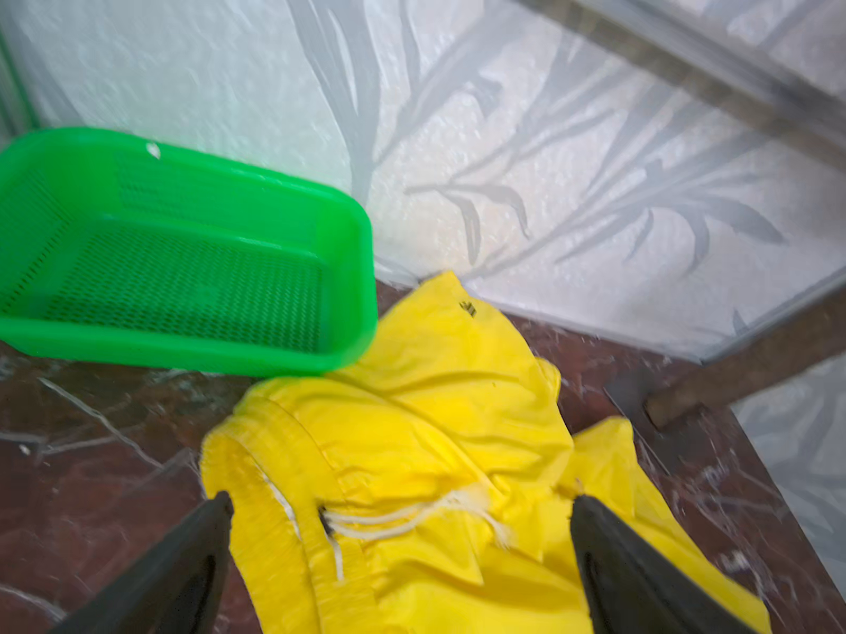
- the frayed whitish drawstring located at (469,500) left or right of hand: right
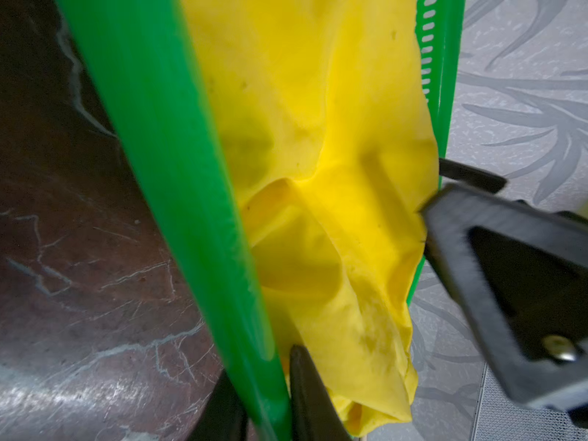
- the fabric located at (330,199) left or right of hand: right
